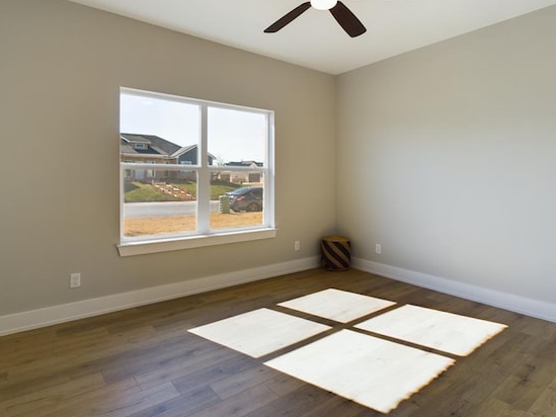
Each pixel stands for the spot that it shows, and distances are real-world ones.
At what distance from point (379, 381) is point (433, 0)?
297cm

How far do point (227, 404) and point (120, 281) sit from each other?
71.1 inches

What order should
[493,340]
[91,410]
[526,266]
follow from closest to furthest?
[91,410], [493,340], [526,266]

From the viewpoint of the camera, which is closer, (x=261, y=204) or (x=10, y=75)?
(x=10, y=75)

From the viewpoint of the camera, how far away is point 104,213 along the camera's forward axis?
300cm

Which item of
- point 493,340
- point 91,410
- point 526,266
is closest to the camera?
point 91,410

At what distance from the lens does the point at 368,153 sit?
14.1ft

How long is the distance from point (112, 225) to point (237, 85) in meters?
2.01

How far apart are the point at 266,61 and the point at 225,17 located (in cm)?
100

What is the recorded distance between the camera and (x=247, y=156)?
3990 mm

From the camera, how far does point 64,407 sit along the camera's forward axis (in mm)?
1810

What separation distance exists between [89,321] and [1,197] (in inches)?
47.8

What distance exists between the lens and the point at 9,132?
2.58m

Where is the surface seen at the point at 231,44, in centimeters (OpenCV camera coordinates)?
(-52, -184, 357)

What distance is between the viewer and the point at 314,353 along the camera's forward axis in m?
2.31

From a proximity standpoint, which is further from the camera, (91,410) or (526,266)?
(526,266)

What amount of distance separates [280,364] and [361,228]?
2641 mm

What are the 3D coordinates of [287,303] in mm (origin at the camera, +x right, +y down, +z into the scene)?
(93, 937, 3260)

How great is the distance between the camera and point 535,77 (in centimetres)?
282

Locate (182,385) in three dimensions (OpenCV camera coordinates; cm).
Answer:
(-57, 105, 199)

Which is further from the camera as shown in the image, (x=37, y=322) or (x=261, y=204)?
(x=261, y=204)

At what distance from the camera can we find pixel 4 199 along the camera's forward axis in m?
2.59

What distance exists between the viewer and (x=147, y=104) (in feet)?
10.7
